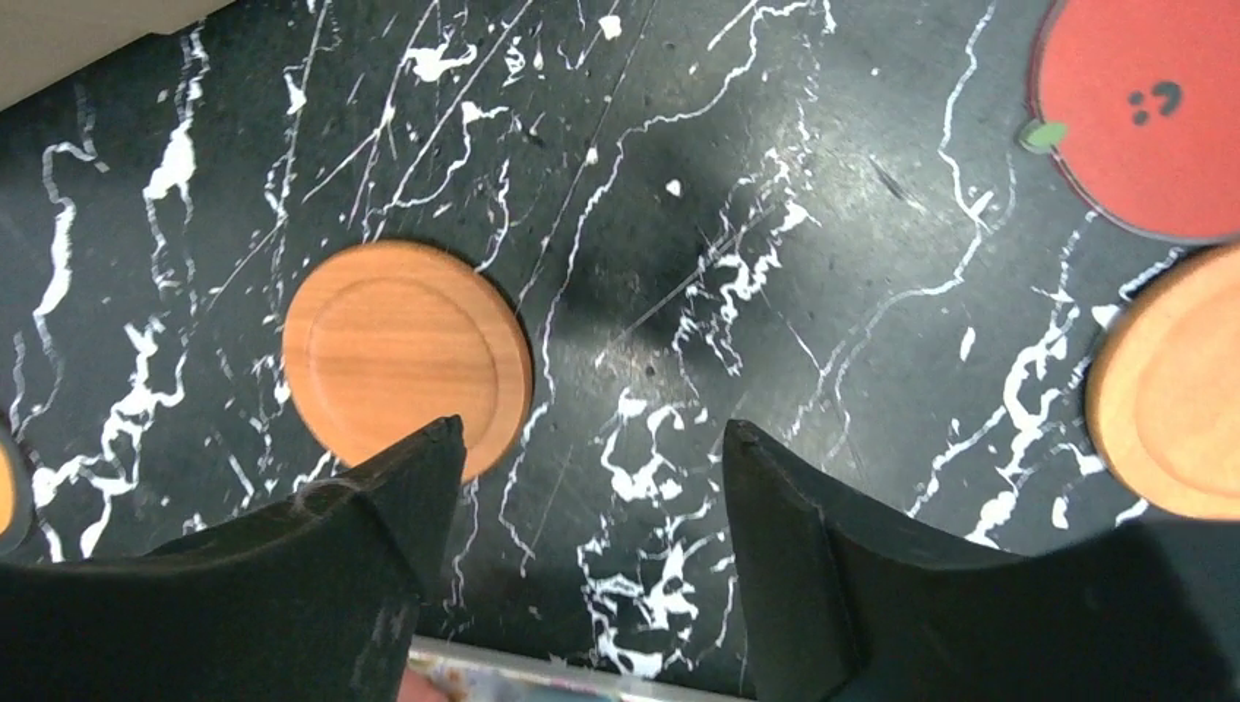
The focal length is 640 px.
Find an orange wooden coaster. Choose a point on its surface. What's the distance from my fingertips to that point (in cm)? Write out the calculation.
Where the fingertips would meet: at (587, 432), depth ≈ 14.9 cm
Orange wooden coaster: at (407, 351), depth ≈ 21.6 cm
Forward = object depth − fingertip depth = 21.6 − 14.9 = 6.7 cm
Right of the fingertips ≈ -6.5 cm
Down from the fingertips ≈ -2.0 cm
Total distance = √(forward² + right² + down²) = √(6.7² + (-6.5)² + (-2.0)²) = 9.5 cm
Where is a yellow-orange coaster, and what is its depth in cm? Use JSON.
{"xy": [1164, 376], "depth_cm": 18.4}
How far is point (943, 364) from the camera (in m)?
0.20
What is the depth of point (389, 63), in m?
0.19
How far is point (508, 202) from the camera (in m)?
0.20
